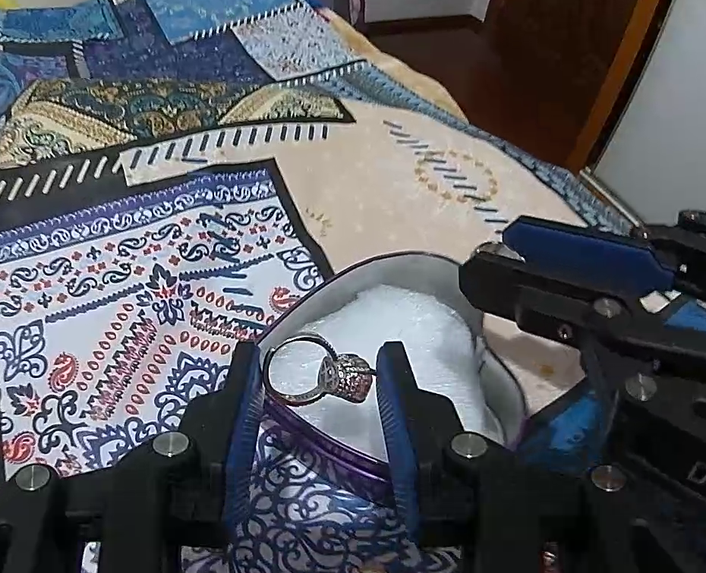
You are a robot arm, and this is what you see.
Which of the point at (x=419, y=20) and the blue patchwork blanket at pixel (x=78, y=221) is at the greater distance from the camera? The point at (x=419, y=20)
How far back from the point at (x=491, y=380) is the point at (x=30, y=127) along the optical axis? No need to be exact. 0.04 metres
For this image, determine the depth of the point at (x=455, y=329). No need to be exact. 0.19 metres
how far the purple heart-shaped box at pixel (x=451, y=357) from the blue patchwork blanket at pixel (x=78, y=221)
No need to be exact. 0.19 metres
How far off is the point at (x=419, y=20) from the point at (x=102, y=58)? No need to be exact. 1.68 metres
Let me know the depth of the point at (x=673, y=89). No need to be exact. 0.86 metres
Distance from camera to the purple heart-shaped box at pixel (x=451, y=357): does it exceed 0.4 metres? No
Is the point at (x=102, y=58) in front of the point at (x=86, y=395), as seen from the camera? No
